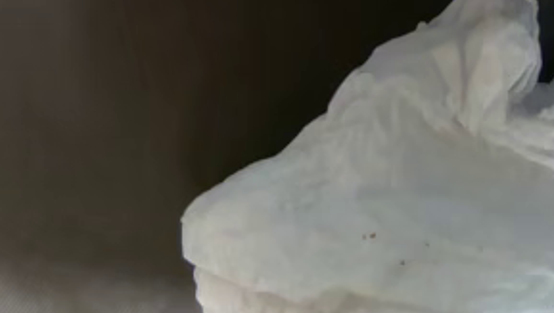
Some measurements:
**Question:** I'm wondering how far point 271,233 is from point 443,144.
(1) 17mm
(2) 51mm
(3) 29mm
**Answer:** (3) 29mm

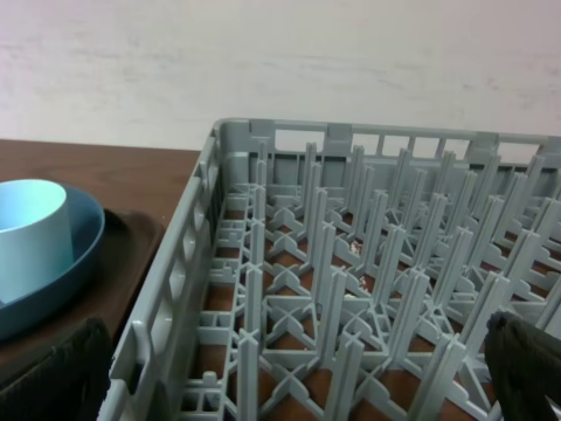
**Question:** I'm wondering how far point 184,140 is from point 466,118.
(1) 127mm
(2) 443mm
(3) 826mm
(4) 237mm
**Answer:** (2) 443mm

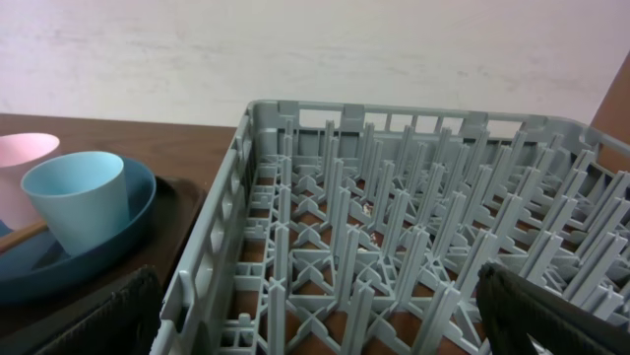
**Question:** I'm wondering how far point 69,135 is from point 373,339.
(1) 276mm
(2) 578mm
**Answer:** (2) 578mm

